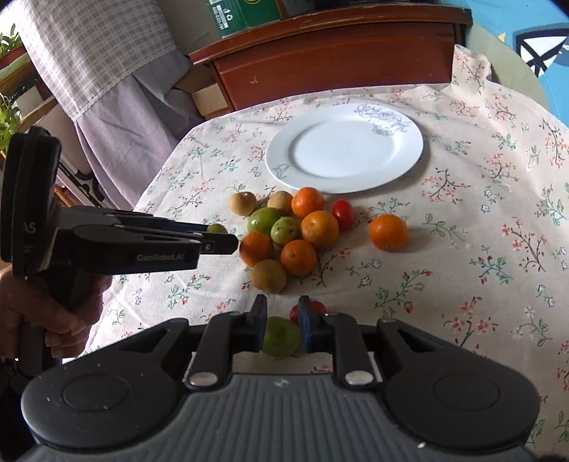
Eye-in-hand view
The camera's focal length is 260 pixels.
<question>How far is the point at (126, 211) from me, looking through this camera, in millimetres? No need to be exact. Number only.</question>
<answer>222</answer>
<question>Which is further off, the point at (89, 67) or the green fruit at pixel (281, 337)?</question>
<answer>point at (89, 67)</answer>
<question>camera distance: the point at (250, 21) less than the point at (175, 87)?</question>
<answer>Yes</answer>
